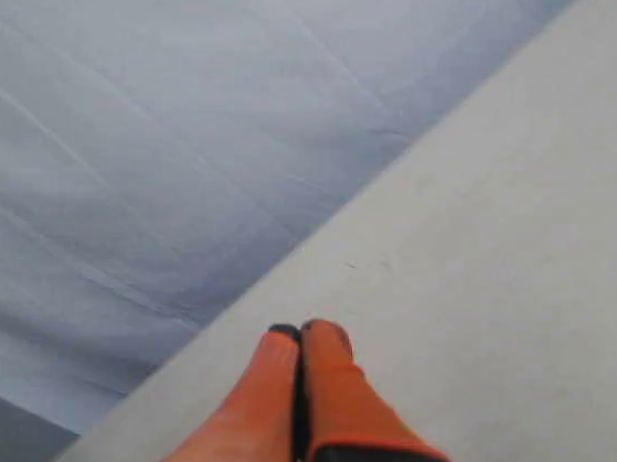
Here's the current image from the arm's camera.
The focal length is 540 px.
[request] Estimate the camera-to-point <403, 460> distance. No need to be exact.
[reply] Around 7 cm.
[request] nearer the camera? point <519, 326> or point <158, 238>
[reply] Should be point <519, 326>.
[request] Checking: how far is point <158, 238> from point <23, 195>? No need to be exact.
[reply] roughly 19 cm
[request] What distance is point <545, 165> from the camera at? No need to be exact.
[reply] I'd estimate 46 cm.
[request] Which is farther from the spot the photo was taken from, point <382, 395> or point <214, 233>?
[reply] Point <214, 233> sits farther back.
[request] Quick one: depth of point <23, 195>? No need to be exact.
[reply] The depth is 76 cm.
